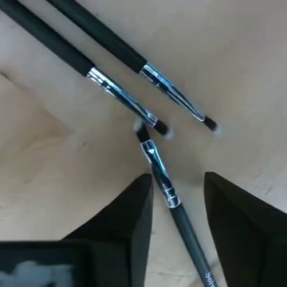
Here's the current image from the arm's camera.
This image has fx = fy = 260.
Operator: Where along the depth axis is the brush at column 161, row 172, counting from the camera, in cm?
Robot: 9.8 cm
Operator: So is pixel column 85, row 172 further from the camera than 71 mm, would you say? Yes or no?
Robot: yes
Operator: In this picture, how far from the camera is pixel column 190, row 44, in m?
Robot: 0.089 m
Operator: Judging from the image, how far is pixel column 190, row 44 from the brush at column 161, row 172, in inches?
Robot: 1.9 in
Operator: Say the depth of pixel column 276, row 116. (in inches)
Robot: 3.9 in
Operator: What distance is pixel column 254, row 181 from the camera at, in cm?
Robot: 10.4 cm
